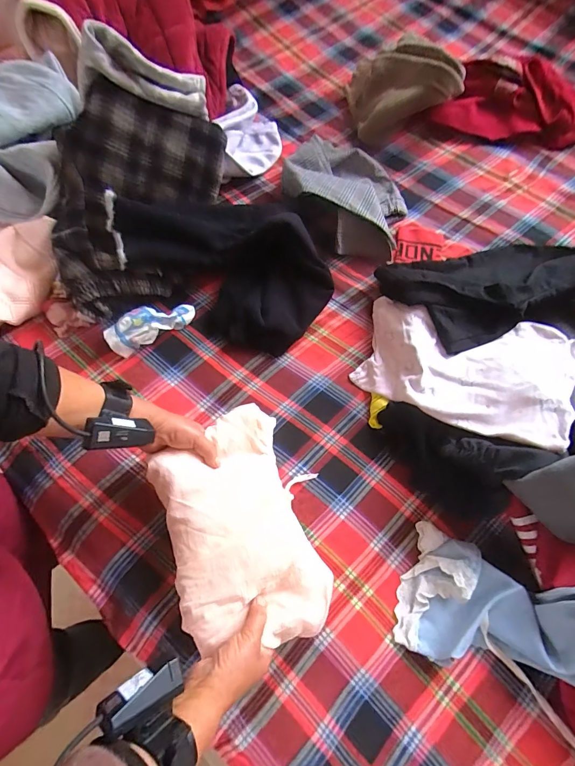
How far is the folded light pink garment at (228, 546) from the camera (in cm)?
49.3
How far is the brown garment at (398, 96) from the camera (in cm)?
78.1
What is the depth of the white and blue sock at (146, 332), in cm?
61.8
